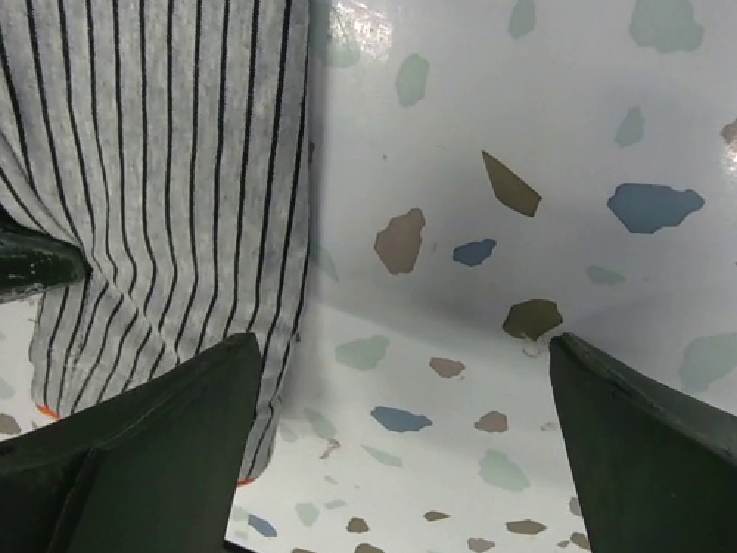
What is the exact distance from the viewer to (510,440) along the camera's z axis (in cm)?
17.6

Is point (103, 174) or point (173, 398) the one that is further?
point (103, 174)

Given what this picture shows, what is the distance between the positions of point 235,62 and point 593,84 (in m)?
0.078

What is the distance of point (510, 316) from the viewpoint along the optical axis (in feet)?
0.492

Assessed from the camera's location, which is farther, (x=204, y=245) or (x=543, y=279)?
(x=204, y=245)

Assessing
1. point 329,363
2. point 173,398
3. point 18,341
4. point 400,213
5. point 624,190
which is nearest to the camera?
point 173,398

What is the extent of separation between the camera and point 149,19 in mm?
133

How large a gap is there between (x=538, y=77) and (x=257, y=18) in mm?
61

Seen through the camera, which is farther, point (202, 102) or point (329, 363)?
point (329, 363)

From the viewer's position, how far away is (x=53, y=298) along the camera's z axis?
195mm

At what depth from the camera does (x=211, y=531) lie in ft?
0.380

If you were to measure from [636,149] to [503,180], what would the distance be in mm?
29

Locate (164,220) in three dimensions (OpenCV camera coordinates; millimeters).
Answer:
(-56, -15, 162)

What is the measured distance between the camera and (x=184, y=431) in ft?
0.335

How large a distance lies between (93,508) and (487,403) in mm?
119

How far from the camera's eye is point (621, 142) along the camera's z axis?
117mm

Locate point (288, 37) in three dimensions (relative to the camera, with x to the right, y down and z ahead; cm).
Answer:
(-1.7, -5.2, 12.7)

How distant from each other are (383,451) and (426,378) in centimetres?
4.1

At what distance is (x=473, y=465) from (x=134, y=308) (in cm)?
12.0

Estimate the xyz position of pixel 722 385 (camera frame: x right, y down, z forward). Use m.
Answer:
(0.090, 0.028, 0.141)

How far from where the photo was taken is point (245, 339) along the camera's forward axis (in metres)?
0.141

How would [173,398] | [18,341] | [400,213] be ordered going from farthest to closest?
[18,341] → [400,213] → [173,398]

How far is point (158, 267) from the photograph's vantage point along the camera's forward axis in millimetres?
174
